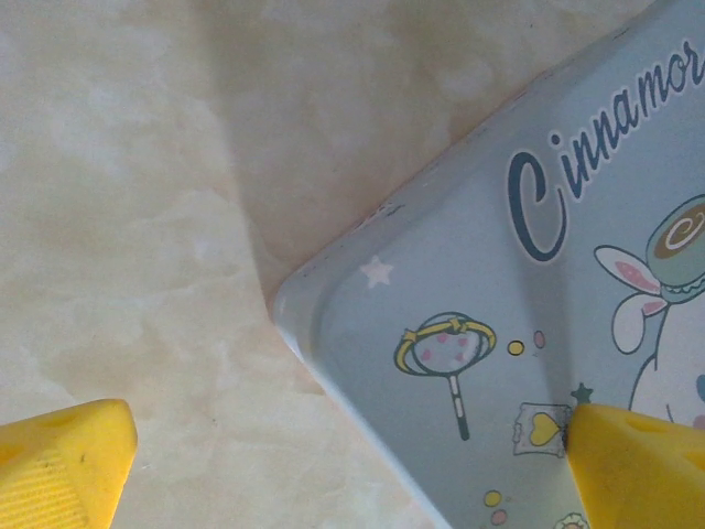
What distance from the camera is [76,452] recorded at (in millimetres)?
75

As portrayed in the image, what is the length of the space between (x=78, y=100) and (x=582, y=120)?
0.141m

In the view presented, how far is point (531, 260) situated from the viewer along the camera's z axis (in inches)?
3.66

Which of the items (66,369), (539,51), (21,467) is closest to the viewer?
(21,467)

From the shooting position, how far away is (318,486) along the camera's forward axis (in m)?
0.152

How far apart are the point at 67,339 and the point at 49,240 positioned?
0.100 feet

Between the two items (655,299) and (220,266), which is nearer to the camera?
(655,299)

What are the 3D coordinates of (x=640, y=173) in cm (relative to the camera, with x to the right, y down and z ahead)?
(7.0, -2.2, 10.1)

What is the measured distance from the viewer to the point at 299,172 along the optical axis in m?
0.153

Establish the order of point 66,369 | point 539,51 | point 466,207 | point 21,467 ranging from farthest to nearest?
point 539,51
point 66,369
point 466,207
point 21,467

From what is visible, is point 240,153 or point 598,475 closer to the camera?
point 598,475

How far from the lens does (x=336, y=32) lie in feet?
0.520

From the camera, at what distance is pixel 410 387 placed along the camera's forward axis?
8.4 centimetres

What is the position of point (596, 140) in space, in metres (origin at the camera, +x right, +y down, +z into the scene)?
(0.057, -0.029, 0.098)

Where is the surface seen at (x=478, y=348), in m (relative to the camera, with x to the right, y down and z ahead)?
(0.027, 0.016, 0.088)

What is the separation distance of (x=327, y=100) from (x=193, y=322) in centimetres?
9.1

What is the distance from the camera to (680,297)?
0.104m

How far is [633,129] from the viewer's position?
101 millimetres

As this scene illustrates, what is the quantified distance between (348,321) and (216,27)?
12.0 centimetres

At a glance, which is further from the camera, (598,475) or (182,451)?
(182,451)

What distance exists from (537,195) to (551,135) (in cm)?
1.4

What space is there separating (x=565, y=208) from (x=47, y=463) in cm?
10.9

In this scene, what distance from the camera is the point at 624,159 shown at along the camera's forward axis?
100 mm
